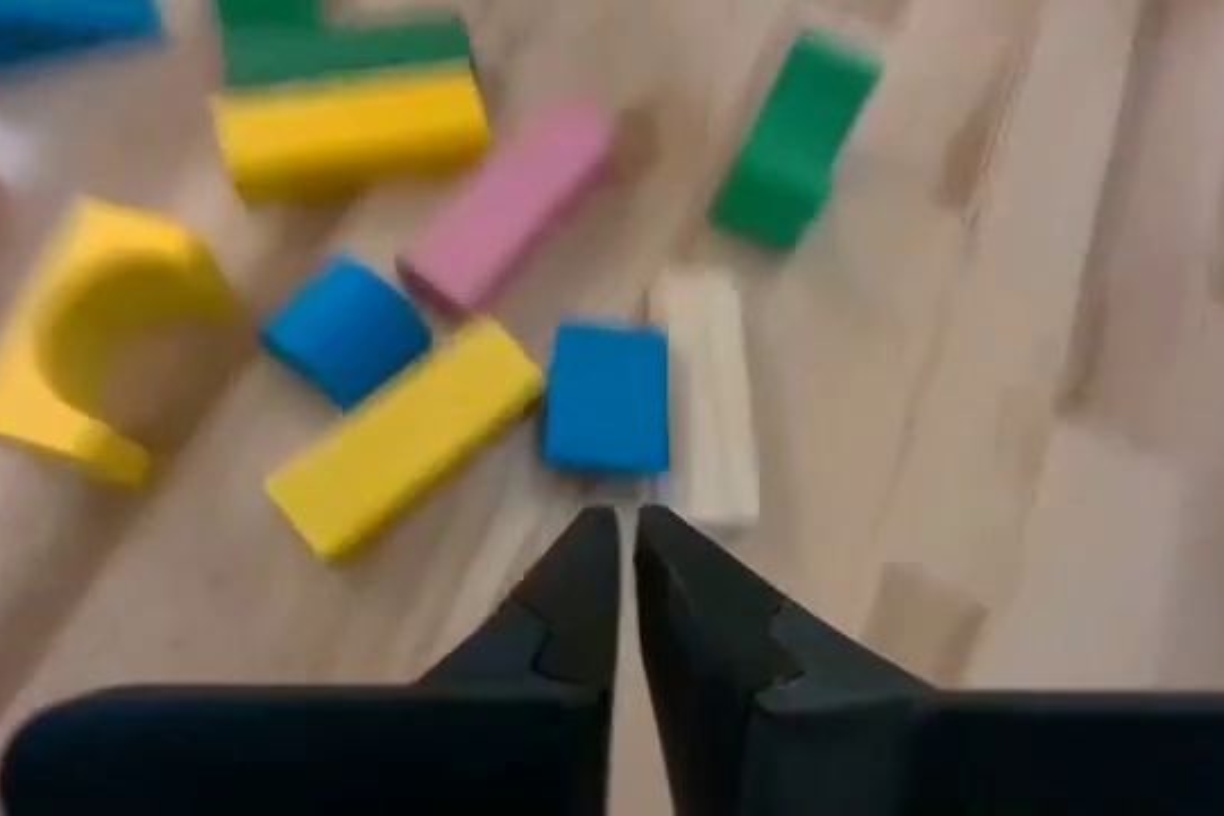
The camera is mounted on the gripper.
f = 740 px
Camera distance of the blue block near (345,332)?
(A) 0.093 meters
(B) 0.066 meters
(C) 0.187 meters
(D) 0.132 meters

C

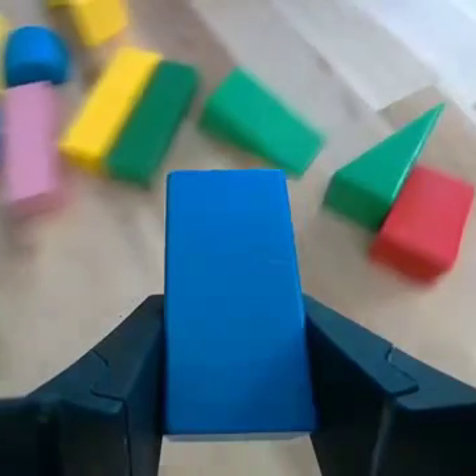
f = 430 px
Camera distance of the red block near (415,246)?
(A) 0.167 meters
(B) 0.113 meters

A

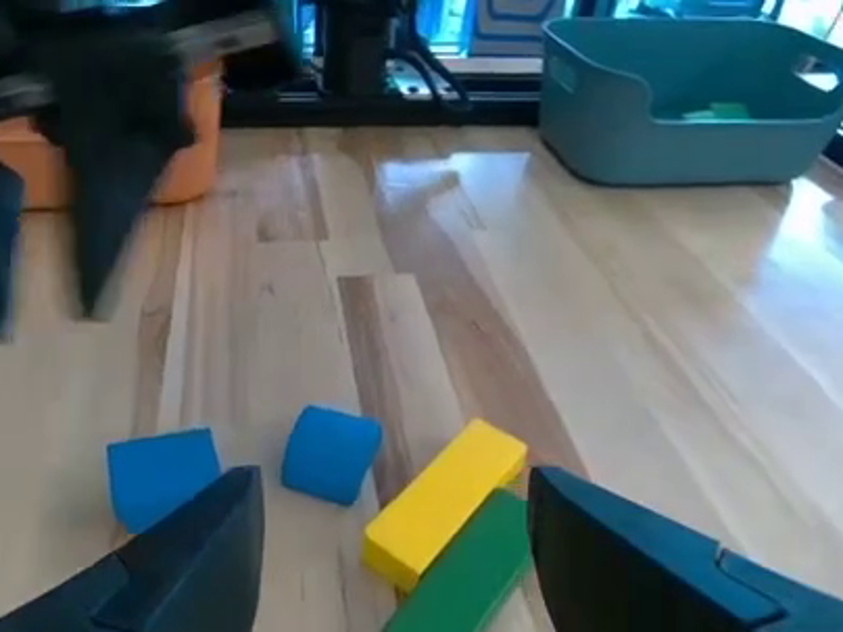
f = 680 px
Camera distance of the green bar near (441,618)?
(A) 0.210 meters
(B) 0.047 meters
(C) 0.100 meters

A

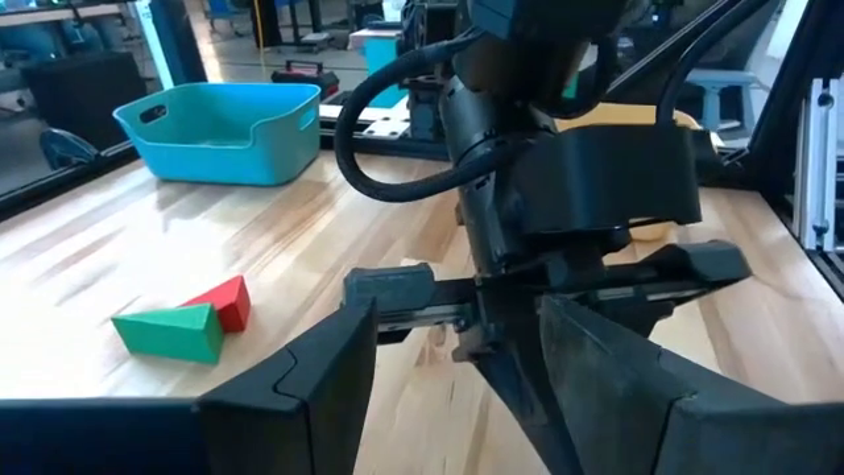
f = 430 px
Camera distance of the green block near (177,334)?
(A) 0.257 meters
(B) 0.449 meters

A

